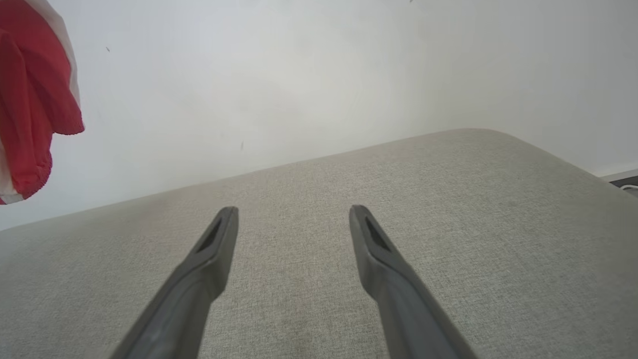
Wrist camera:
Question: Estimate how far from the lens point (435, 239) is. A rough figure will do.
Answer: 9 inches.

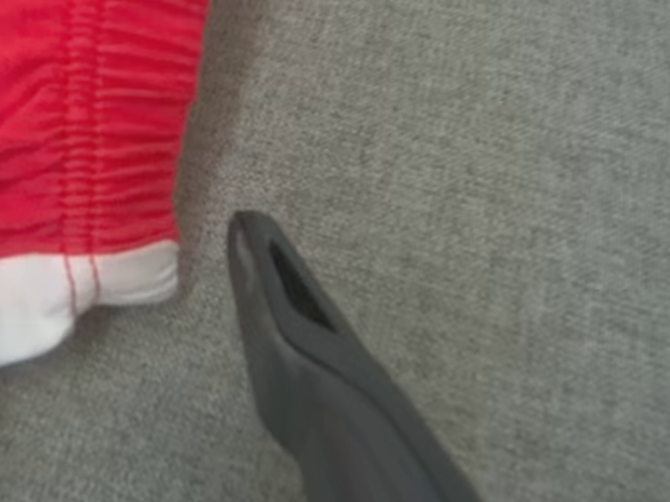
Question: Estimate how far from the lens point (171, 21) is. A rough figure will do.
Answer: 4 inches.

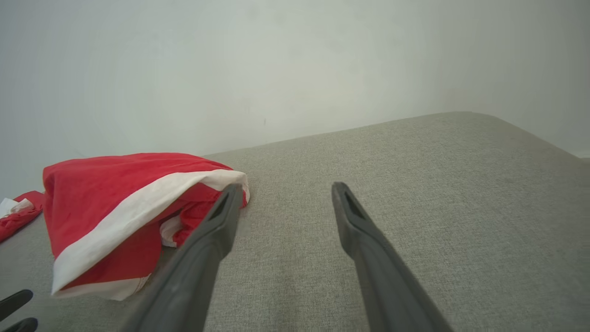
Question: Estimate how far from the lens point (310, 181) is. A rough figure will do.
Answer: 11 inches.

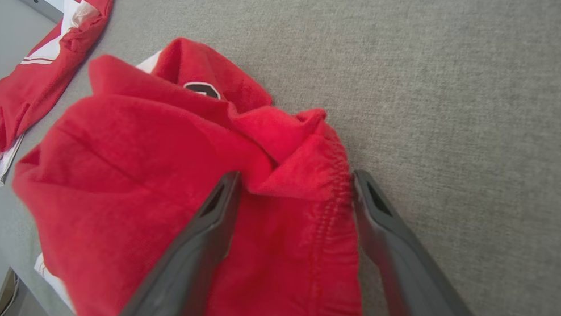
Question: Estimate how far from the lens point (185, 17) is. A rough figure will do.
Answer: 10 inches.

